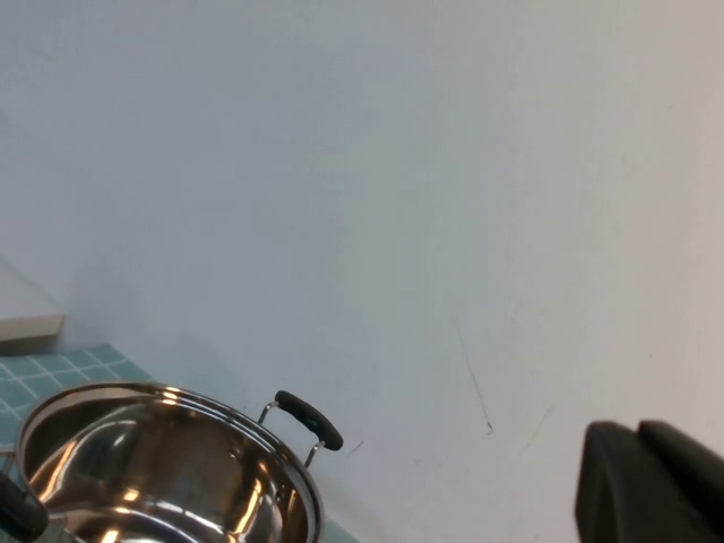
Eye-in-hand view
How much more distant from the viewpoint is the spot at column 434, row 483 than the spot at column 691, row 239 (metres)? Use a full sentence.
The additional distance from the camera to the spot at column 434, row 483, beyond the spot at column 691, row 239, is 0.146 m.
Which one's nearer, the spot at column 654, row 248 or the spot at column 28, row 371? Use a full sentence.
Of the two, the spot at column 654, row 248 and the spot at column 28, row 371, the one nearest the camera is the spot at column 654, row 248.
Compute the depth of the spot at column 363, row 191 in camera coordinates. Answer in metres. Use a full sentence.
The spot at column 363, row 191 is at a depth of 0.703 m.
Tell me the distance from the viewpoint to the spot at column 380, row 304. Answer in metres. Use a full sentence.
The z-distance from the camera to the spot at column 380, row 304 is 0.710 m.
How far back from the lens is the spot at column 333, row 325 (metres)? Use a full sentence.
The spot at column 333, row 325 is at a depth of 0.743 m.
